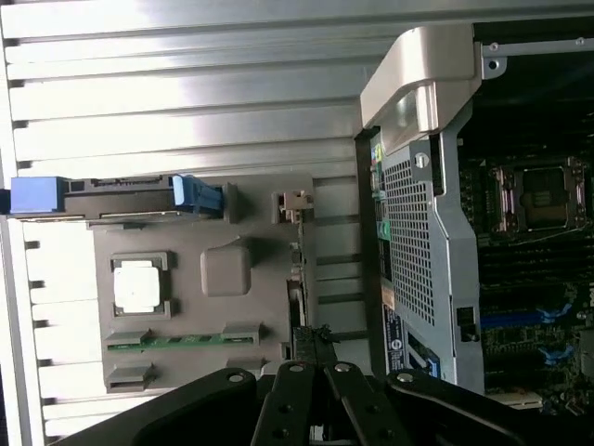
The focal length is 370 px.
How far is the gpu @ (x=300, y=279) from where the picture was taken, in inches? About 11.4 inches
Say which is nearer to the lens: the spot at pixel (x=235, y=334) or the spot at pixel (x=446, y=334). The spot at pixel (x=446, y=334)
What distance separates the spot at pixel (x=50, y=216) from the camera, in inches? About 8.2 inches
How far is the spot at pixel (x=50, y=216) located from the gpu @ (x=300, y=279), in inches? About 6.8 inches
How far does the black computer case @ (x=427, y=259) lie from the point of view of this shot, in inches? About 9.2 inches
How far back from the lens is the spot at pixel (x=502, y=245), in inches? About 13.9 inches
